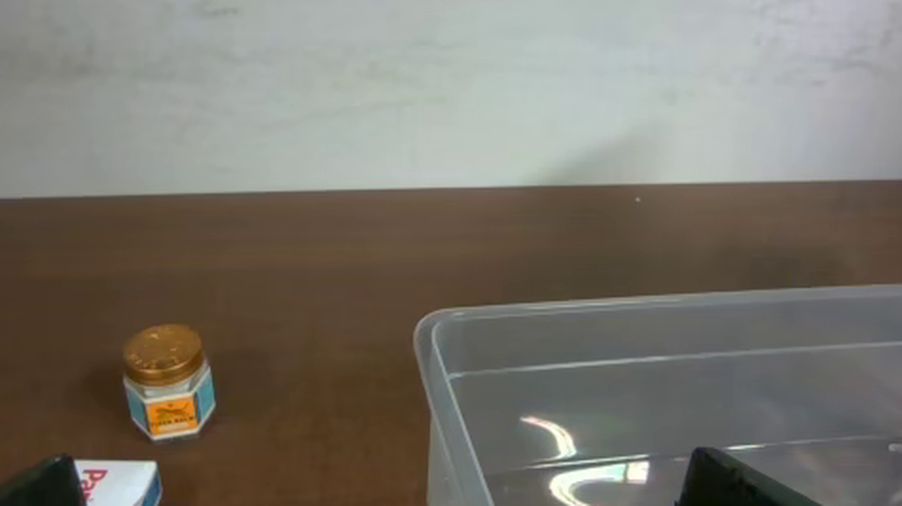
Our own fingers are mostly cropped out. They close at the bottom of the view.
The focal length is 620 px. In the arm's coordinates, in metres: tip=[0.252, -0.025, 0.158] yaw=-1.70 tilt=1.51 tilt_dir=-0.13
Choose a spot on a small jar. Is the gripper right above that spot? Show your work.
Small jar: pixel (169, 379)
Where the gripper would land: below the picture
Offset right in the picture ≈ -0.103 m
Offset up in the picture ≈ 0.171 m
Picture right, in the arm's axes = (cos(yaw), sin(yaw)) = (cos(-1.70), sin(-1.70)) = (-0.129, -0.992)
Picture up, in the arm's axes = (-sin(yaw), cos(yaw)) = (0.992, -0.129)
Move = offset right × picture right + offset up × picture up = -0.103 × (-0.129, -0.992) + 0.171 × (0.992, -0.129) = (0.183, 0.080) m
Goal = tip + move = (0.252, -0.025) + (0.183, 0.080) = (0.435, 0.055) m
Length of the move = √(0.183² + 0.080²) = 0.200 m
Lined up (within 0.02 m)? 0.200 ≥ 0.02, so no
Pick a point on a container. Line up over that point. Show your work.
Container: pixel (823, 379)
Where the gripper would land: below the picture
Offset right in the picture ≈ 0.242 m
Offset up in the picture ≈ 0.192 m
Picture right, in the arm's axes = (cos(yaw), sin(yaw)) = (cos(-1.70), sin(-1.70)) = (-0.129, -0.992)
Picture up, in the arm's axes = (-sin(yaw), cos(yaw)) = (0.992, -0.129)
Move = offset right × picture right + offset up × picture up = 0.242 × (-0.129, -0.992) + 0.192 × (0.992, -0.129) = (0.159, -0.265) m
Goal = tip + move = (0.252, -0.025) + (0.159, -0.265) = (0.411, -0.290) m
Length of the move = √(0.159² + (-0.265)²) = 0.309 m
Lined up before the move (within 0.02 m)? 0.309 ≥ 0.02, so no
